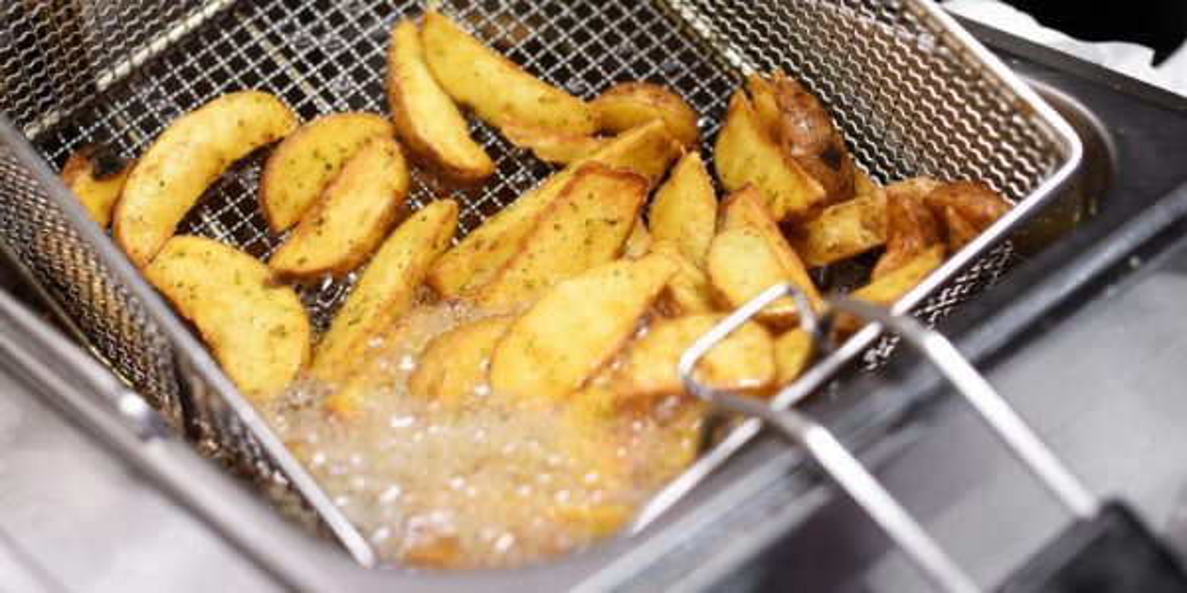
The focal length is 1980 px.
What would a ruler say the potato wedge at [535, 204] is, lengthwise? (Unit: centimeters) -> 7.8
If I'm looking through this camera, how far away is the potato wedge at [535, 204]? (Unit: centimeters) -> 55.3
